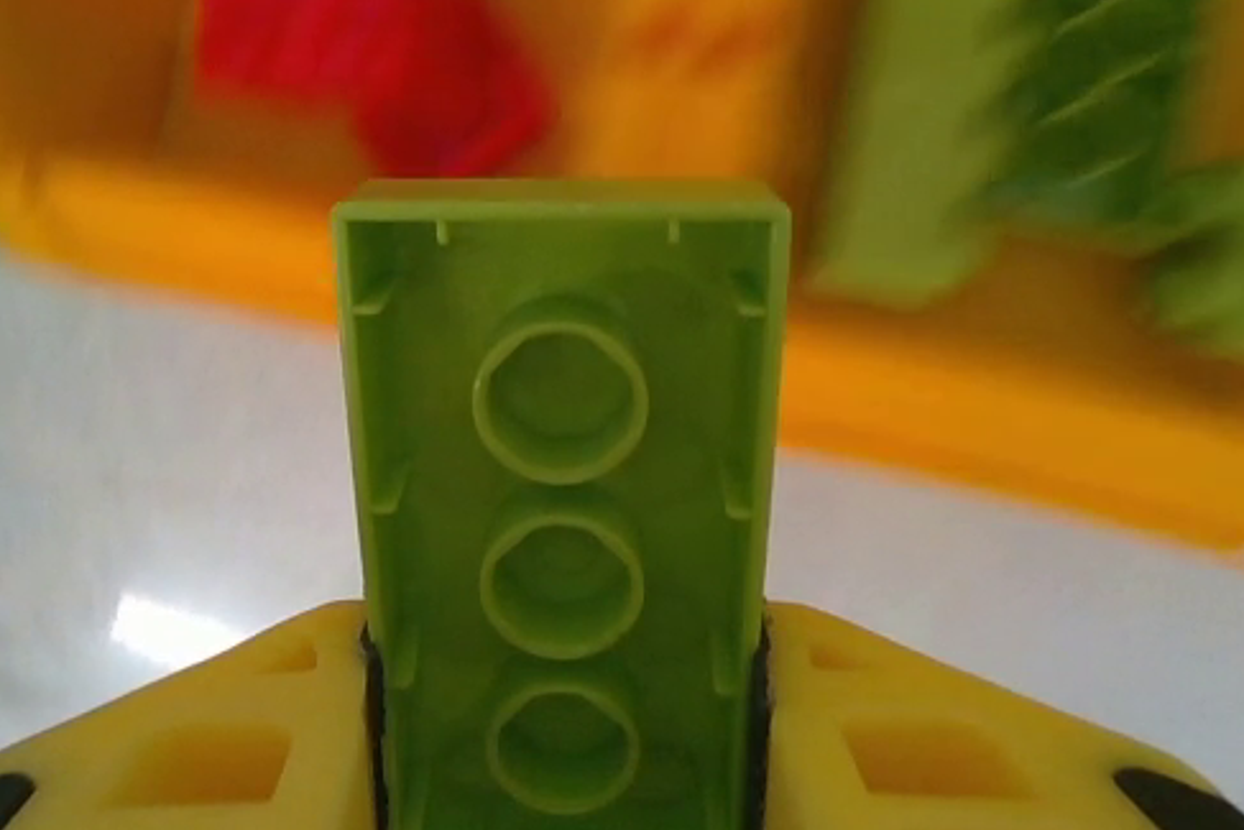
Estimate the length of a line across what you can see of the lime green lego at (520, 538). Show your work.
Physical size ≈ 3.1 cm
Opposite edges: (364, 538), (765, 538)
Size in pixels = 765 - 364 = 401 px
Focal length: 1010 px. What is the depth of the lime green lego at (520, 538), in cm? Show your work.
Distance = focal length · physical size / size in pixels = 1010 · 3.1 / 401 = 7.8 cm
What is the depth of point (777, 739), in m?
0.07
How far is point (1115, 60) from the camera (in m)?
0.16
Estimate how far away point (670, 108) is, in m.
0.12
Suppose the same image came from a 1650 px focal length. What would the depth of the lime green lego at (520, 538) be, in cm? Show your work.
Distance = focal length · physical size / size in pixels = 1650 · 3.1 / 401 = 12.8 cm
